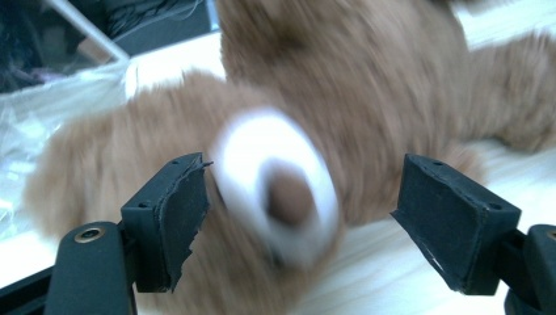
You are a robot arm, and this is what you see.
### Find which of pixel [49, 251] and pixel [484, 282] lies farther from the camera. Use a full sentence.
Between pixel [49, 251] and pixel [484, 282], the object deeper in the scene is pixel [49, 251].

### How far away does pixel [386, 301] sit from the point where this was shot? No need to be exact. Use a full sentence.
Pixel [386, 301] has a depth from the camera of 0.17 meters.

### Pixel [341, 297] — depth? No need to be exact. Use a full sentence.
Seen from the camera, pixel [341, 297] lies at a depth of 0.17 meters.

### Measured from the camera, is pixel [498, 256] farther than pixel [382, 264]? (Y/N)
N.

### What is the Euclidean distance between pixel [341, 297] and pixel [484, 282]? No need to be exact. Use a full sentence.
Pixel [341, 297] and pixel [484, 282] sit about 0.12 meters from each other.

